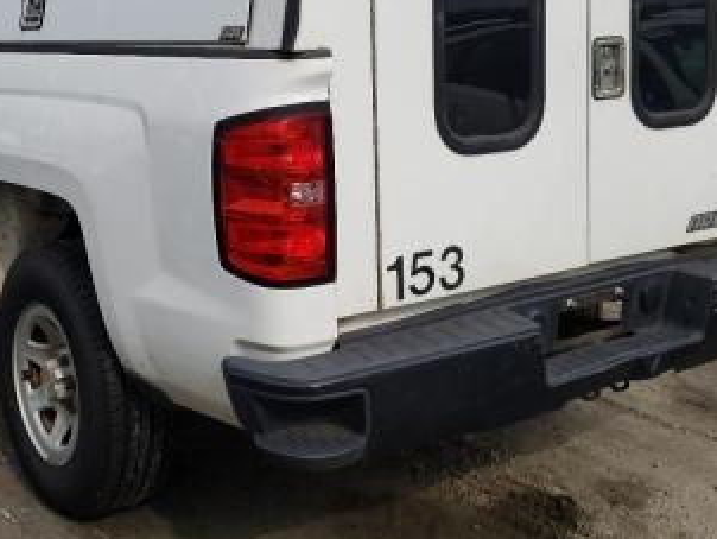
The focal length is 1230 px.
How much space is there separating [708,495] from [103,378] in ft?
6.80

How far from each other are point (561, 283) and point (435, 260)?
49cm

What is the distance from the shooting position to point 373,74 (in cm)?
306

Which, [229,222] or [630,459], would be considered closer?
[229,222]

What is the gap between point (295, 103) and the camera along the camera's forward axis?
2.91m

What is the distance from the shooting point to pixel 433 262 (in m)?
3.27

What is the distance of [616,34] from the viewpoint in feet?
11.9

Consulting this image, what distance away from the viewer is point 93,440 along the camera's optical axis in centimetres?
372

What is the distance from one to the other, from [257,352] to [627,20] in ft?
5.06

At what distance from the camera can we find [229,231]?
2.99 m

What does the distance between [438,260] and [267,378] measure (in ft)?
2.03

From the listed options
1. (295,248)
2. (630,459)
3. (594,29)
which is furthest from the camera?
(630,459)

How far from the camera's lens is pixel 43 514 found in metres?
4.09

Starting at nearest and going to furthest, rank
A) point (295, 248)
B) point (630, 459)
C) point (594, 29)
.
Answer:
point (295, 248), point (594, 29), point (630, 459)

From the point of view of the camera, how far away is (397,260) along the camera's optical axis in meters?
3.18

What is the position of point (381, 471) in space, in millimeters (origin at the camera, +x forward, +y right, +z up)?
(4393, 78, -709)

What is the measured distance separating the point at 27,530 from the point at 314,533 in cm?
92

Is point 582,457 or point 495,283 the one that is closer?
point 495,283

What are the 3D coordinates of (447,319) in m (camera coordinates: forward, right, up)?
(3.30, 0.24, -0.13)

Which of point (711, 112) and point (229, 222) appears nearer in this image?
point (229, 222)

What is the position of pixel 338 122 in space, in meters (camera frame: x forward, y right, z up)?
(3.00, -0.05, 0.36)

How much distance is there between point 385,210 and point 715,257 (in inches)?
54.6

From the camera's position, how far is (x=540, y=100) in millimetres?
3449
